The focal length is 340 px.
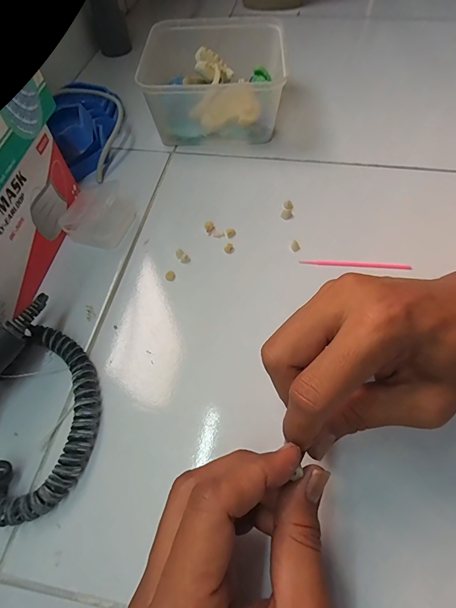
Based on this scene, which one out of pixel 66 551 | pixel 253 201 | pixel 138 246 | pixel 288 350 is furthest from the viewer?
pixel 253 201

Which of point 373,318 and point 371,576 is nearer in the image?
point 373,318

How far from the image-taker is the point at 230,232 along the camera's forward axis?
330 millimetres

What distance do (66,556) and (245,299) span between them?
0.248 metres

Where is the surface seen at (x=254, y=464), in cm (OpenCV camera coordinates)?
(1.2, 7.2, 15.4)

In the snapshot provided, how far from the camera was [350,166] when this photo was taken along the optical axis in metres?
0.376

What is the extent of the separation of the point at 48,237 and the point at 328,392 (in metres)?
0.276

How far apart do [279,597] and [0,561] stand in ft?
0.569

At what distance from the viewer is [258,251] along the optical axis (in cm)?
35.3

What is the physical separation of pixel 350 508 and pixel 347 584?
37 millimetres

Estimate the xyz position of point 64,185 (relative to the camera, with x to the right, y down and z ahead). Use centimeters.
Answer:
(-15.7, -11.4, 32.9)

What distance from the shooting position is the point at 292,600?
0.138m

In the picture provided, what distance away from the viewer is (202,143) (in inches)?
15.83

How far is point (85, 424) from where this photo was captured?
0.231 metres

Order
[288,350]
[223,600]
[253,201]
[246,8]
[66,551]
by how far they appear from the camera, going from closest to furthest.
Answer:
1. [223,600]
2. [288,350]
3. [66,551]
4. [253,201]
5. [246,8]

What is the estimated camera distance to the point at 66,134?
34.4 cm

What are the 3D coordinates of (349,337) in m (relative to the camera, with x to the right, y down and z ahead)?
(0.056, 0.016, 0.158)

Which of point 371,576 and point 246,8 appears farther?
point 246,8

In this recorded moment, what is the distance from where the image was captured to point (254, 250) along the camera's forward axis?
1.160 ft

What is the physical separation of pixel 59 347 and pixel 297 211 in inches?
9.86

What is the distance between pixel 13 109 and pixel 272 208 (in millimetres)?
231

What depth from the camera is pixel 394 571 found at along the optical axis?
19.1cm
